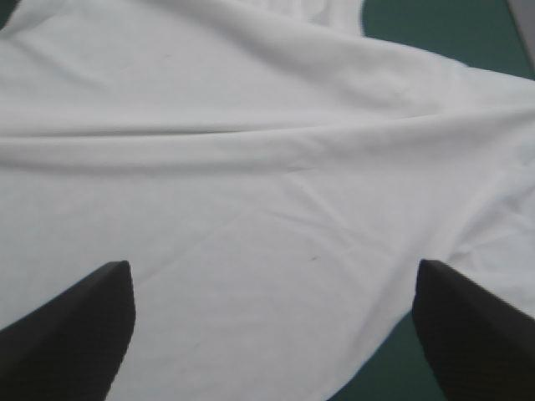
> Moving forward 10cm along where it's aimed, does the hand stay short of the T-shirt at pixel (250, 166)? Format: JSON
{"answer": true}
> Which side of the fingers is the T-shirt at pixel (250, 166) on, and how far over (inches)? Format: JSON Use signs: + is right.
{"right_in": -0.6}
